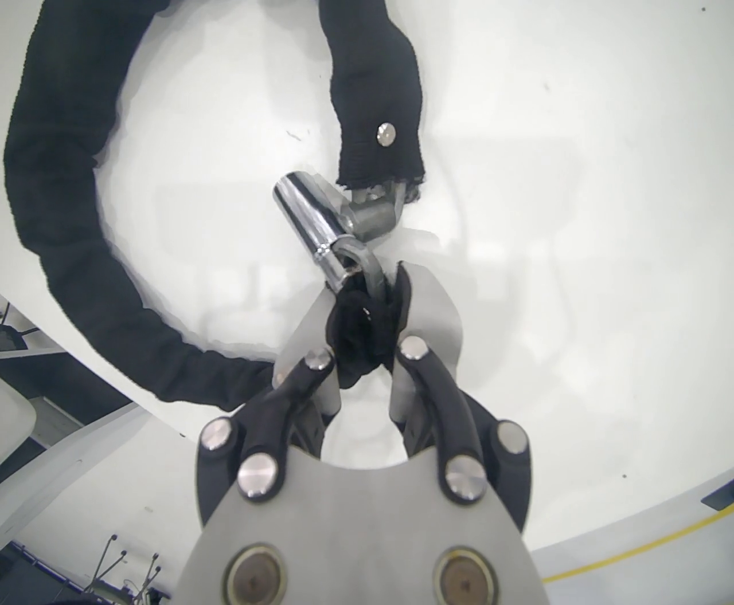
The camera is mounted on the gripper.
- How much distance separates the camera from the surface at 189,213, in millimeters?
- 126 mm.
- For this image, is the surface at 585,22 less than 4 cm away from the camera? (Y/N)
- N.
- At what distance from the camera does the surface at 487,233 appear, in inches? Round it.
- 5 in.
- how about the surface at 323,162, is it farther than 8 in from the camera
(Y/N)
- N.
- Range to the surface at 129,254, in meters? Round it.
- 0.14 m.
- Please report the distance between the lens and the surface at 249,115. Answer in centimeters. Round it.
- 11 cm.
